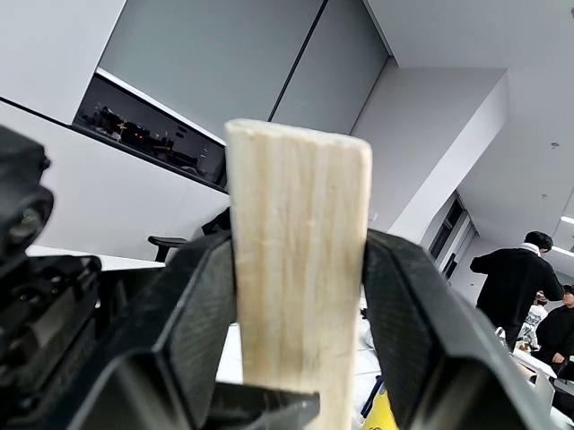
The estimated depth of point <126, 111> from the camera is 1.521 m.
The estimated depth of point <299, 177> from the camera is 0.077 m.
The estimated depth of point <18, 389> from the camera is 0.065 m.
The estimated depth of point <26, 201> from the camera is 0.065 m.
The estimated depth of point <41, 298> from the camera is 0.074 m.
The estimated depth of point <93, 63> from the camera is 1.303 m.
